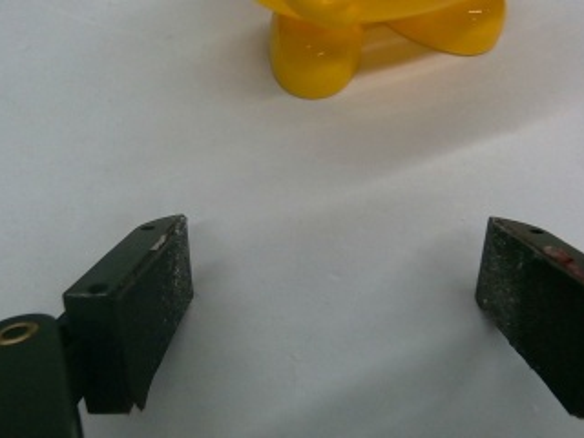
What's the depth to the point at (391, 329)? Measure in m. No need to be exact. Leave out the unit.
0.10
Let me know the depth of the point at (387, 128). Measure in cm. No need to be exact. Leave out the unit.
13
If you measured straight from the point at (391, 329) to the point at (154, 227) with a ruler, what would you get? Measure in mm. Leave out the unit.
61
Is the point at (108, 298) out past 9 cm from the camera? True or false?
False
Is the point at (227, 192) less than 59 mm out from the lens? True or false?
False
